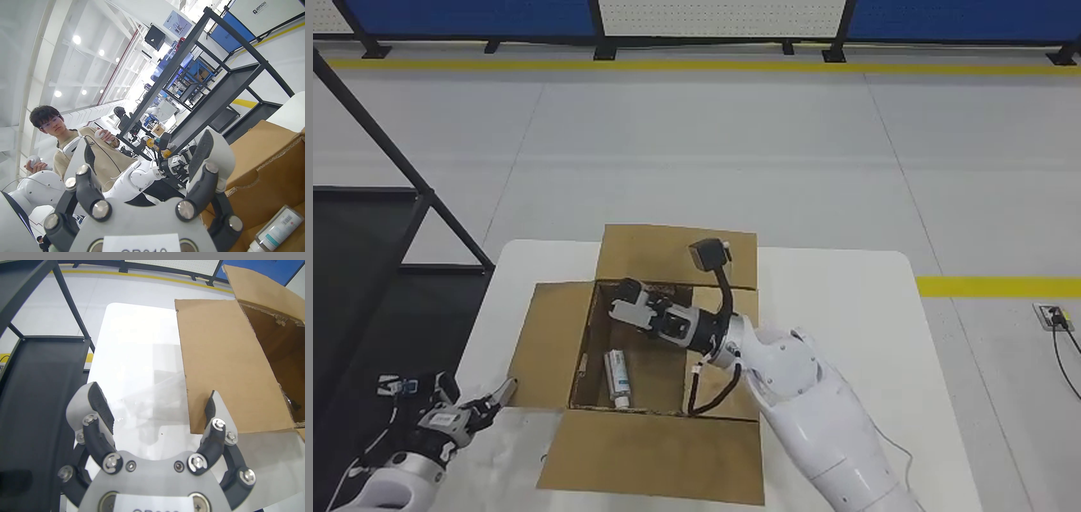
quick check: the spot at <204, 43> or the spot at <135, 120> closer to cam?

The spot at <135, 120>.

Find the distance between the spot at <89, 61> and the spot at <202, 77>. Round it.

4.4 meters.

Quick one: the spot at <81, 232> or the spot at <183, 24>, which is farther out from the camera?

The spot at <183, 24>.

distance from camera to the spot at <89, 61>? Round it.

4.5 meters.

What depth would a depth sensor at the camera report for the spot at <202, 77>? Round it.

2.6 meters.

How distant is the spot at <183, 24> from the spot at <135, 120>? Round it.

3.6 meters.

